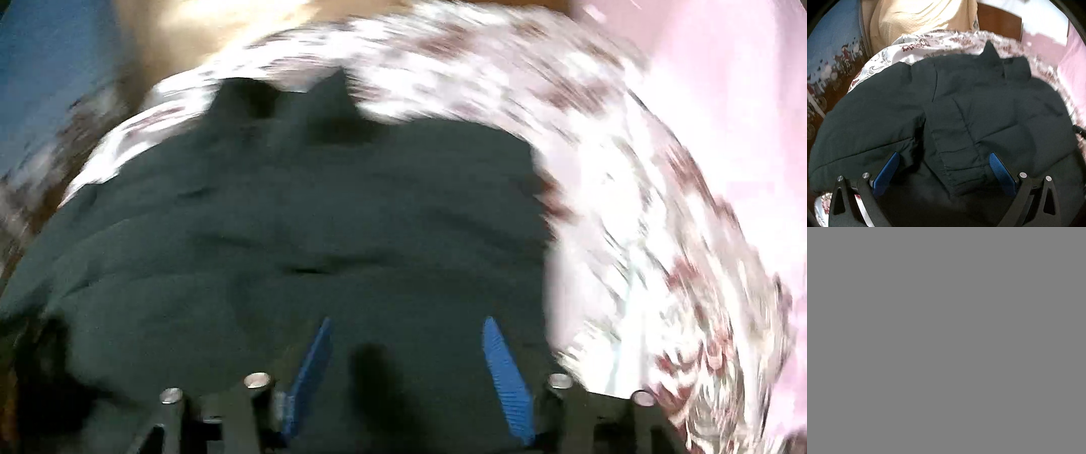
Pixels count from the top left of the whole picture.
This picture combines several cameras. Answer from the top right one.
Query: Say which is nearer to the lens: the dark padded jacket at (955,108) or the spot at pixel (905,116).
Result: the spot at pixel (905,116)
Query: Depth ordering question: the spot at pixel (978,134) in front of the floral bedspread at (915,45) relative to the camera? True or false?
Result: true
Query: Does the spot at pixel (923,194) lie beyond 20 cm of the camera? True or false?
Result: false
